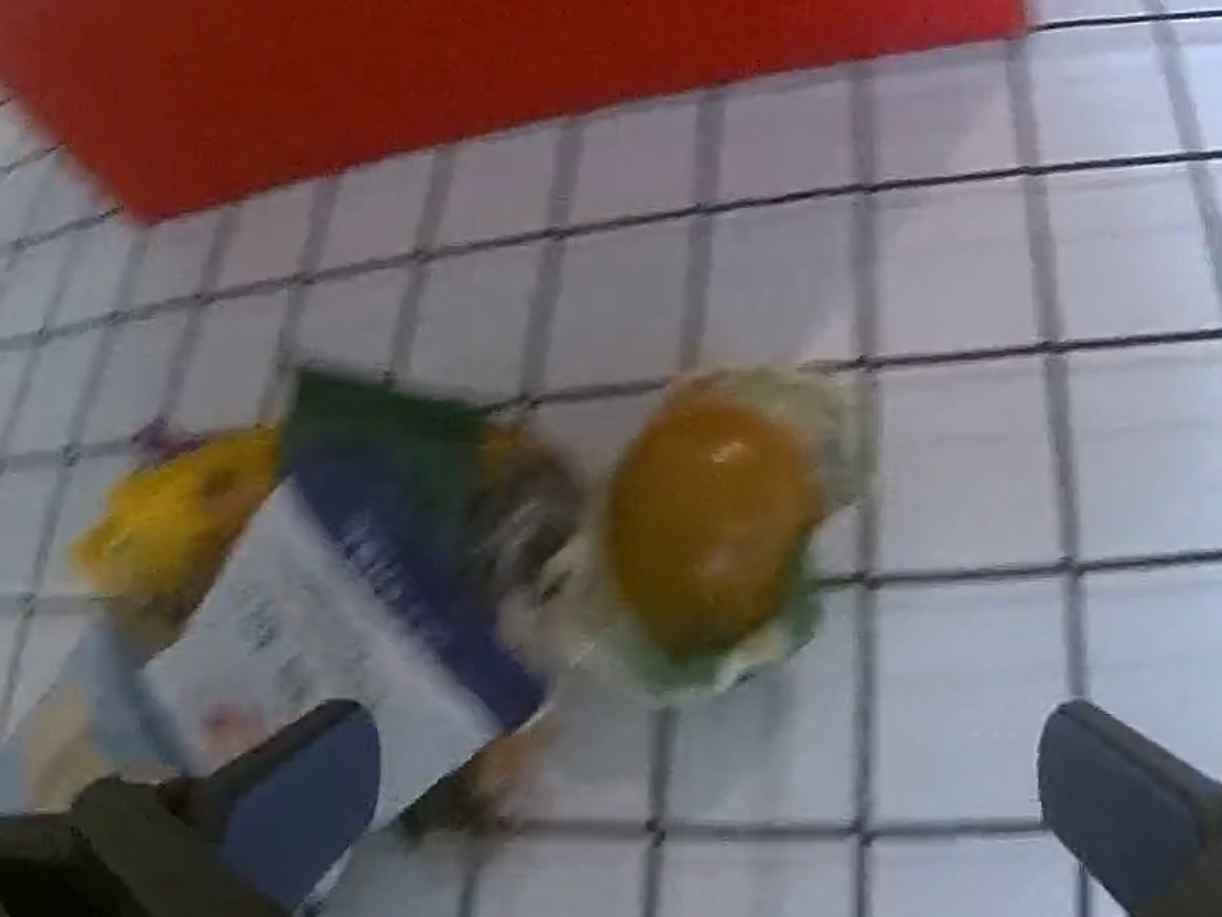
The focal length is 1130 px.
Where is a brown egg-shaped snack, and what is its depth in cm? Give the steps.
Location: (708, 503)
Edges: (654, 643), (754, 408)
Size in the image = sqrt((754 - 654)**2 + (643 - 408)**2) = 255 px
Physical size ~ 4.6 cm
Depth = focal length * physical size / size in the image = 1130 * 4.6 / 255 = 20.4 cm
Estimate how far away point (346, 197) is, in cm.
30.5
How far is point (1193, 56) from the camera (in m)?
0.24
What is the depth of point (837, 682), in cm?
20.4
